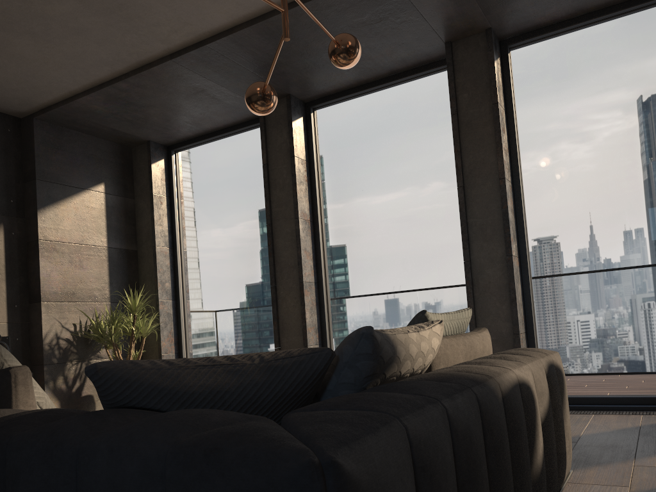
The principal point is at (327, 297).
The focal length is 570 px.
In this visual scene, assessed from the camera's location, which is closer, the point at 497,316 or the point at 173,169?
the point at 497,316

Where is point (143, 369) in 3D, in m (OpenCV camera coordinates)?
(-0.38, 0.15, 1.16)

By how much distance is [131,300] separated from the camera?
18.0 feet

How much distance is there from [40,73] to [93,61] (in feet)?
1.74

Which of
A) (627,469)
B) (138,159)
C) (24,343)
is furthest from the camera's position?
(138,159)

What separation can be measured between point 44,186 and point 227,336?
2341 mm

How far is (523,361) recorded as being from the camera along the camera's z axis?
6.15 feet

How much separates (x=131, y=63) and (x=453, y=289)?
330 cm

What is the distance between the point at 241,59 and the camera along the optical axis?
466 cm

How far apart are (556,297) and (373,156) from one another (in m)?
2.07

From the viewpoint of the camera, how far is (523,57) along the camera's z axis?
15.1 ft

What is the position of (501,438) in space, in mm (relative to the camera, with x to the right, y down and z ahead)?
(414, 335, 1346)

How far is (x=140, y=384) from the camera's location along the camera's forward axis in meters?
1.14

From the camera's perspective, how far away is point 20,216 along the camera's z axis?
5.53 meters

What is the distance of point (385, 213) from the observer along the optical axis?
5197 millimetres

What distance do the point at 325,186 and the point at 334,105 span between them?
2.57ft

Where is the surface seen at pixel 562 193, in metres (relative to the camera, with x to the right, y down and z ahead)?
(1.84, -0.81, 4.43)

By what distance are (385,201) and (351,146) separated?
0.67 m

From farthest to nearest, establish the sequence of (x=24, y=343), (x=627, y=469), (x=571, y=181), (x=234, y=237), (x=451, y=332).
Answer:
(x=234, y=237) → (x=24, y=343) → (x=571, y=181) → (x=627, y=469) → (x=451, y=332)

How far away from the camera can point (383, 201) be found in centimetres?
521

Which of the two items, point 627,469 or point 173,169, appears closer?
point 627,469

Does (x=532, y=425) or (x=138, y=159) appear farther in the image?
(x=138, y=159)

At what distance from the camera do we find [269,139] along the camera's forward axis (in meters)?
5.55
